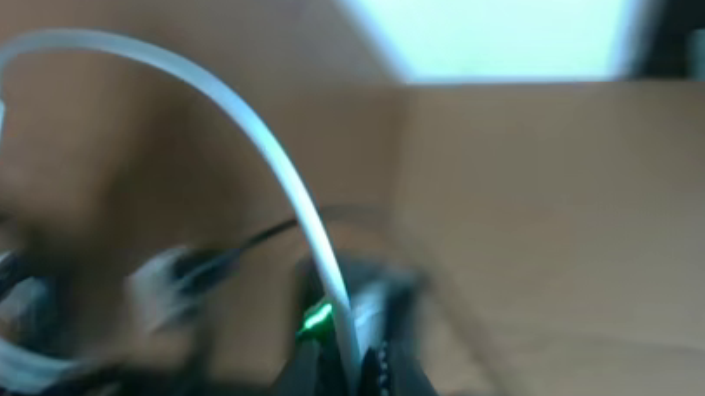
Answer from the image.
How far is the surface at (245, 219) from me, looking through this camera? Give it in mm. Answer in JSON.
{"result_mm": 554}
Tell me how far into the scene the surface at (664, 13) sits, measured from the camera. Give it in mm. Answer in JSON.
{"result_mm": 745}
Give me the range from the camera to the surface at (285, 299). Give it in mm. Answer in JSON.
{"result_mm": 647}
What distance is the surface at (242, 365) from the camera at? Give it in mm. Answer in JSON.
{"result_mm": 571}
What distance is there between the surface at (245, 219) and the surface at (504, 167)? Give it in mm. Answer in JSON.
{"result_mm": 559}
Which is farther away in this picture, the surface at (504, 167) or the surface at (134, 120)? Answer in JSON.
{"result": "surface at (504, 167)"}
